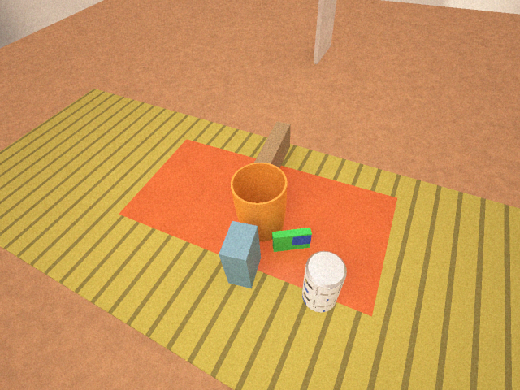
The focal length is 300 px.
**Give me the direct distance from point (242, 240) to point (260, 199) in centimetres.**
19.2 cm

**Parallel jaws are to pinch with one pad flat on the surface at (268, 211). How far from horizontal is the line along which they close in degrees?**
0°

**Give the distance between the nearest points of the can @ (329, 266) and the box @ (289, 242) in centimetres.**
7.2 cm

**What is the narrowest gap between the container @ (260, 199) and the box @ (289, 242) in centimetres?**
1.1 cm

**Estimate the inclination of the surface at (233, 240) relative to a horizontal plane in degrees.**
0°

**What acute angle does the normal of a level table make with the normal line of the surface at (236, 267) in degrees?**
90°

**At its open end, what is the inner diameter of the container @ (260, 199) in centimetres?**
10.3 cm

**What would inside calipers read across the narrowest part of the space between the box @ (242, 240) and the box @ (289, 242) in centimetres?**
3.0 cm

